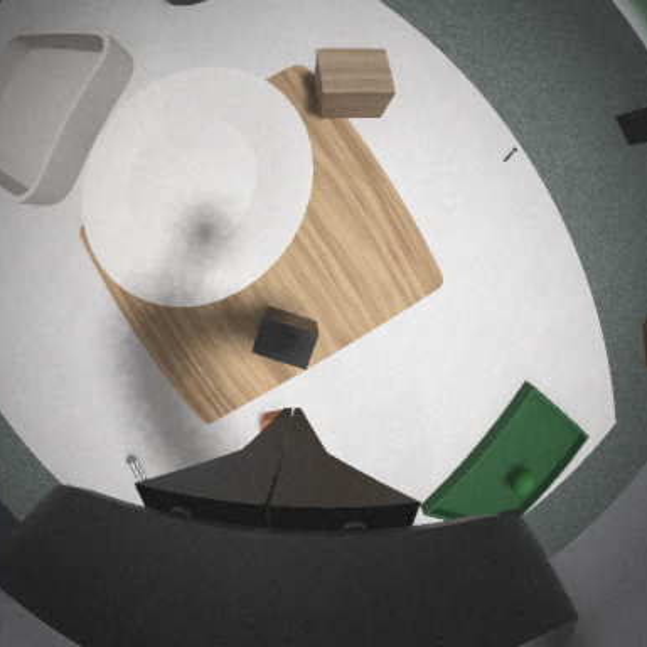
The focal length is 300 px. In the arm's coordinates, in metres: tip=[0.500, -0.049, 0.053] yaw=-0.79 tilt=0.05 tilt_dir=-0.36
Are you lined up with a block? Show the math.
Block: at (287, 337)
Spot straight below the gripper: (299, 331)
Error right in the image ≈ -0.010 m
Error up in the image ≈ -0.006 m
Image right, in the arm's axes = (cos(yaw), sin(yaw)) = (cos(-0.79), sin(-0.79)) = (0.704, -0.710)
Image up, in the arm's axes = (-sin(yaw), cos(yaw)) = (0.710, 0.704)
Move = error right × image right + error up × image up = -0.010 × (0.704, -0.710) + (-0.006) × (0.710, 0.704) = (-0.011, 0.003) m
New position = tip + move = (0.500, -0.049) + (-0.011, 0.003) = (0.489, -0.046) m
Length of the move = √((-0.011)² + 0.003²) = 0.011 m
Lined up (within 0.02 m)? 0.011 < 0.02, so yes
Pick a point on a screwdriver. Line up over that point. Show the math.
Screwdriver: at (135, 469)
Spot straight below the gripper: (299, 331)
Error right in the image ≈ -0.218 m
Error up in the image ≈ -0.195 m
Image right, in the arm's axes = (cos(yaw), sin(yaw)) = (cos(-0.79), sin(-0.79)) = (0.704, -0.710)
Image up, in the arm's axes = (-sin(yaw), cos(yaw)) = (0.710, 0.704)
Move = error right × image right + error up × image up = -0.218 × (0.704, -0.710) + (-0.195) × (0.710, 0.704) = (-0.292, 0.018) m
New position = tip + move = (0.500, -0.049) + (-0.292, 0.018) = (0.208, -0.031) m
Length of the move = √((-0.292)² + 0.018²) = 0.293 m
Lined up to begin with (within 0.02 m)? 0.293 ≥ 0.02, so no
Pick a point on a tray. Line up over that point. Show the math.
Tray: at (518, 449)
Spot straight below the gripper: (299, 331)
Error right in the image ≈ 0.299 m
Error up in the image ≈ -0.188 m
Image right, in the arm's axes = (cos(yaw), sin(yaw)) = (cos(-0.79), sin(-0.79)) = (0.704, -0.710)
Image up, in the arm's axes = (-sin(yaw), cos(yaw)) = (0.710, 0.704)
Move = error right × image right + error up × image up = 0.299 × (0.704, -0.710) + (-0.188) × (0.710, 0.704) = (0.077, -0.345) m
New position = tip + move = (0.500, -0.049) + (0.077, -0.345) = (0.577, -0.394) m
Length of the move = √(0.077² + (-0.345)²) = 0.353 m
Lined up to begin with (within 0.02 m)? 0.353 ≥ 0.02, so no
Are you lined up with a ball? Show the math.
Ball: at (521, 481)
Spot straight below the gripper: (299, 331)
Error right in the image ≈ 0.302 m
Error up in the image ≈ -0.226 m
Image right, in the arm's axes = (cos(yaw), sin(yaw)) = (cos(-0.79), sin(-0.79)) = (0.704, -0.710)
Image up, in the arm's axes = (-sin(yaw), cos(yaw)) = (0.710, 0.704)
Move = error right × image right + error up × image up = 0.302 × (0.704, -0.710) + (-0.226) × (0.710, 0.704) = (0.052, -0.374) m
New position = tip + move = (0.500, -0.049) + (0.052, -0.374) = (0.552, -0.423) m
Length of the move = √(0.052² + (-0.374)²) = 0.378 m
Lined up (within 0.02 m)? 0.378 ≥ 0.02, so no
